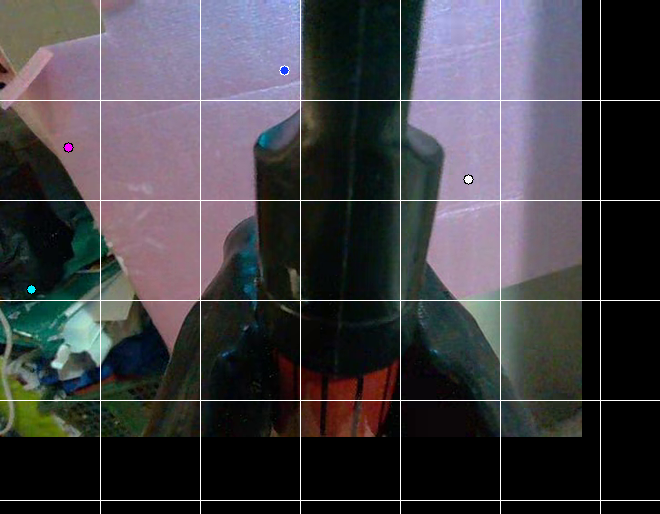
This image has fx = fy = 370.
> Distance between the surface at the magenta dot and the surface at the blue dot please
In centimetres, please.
~19.2 cm
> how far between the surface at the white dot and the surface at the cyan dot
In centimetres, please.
~72.7 cm
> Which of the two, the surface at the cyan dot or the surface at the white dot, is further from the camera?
The surface at the cyan dot
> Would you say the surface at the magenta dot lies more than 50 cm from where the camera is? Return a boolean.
False
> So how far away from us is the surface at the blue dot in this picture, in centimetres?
~30.1 cm
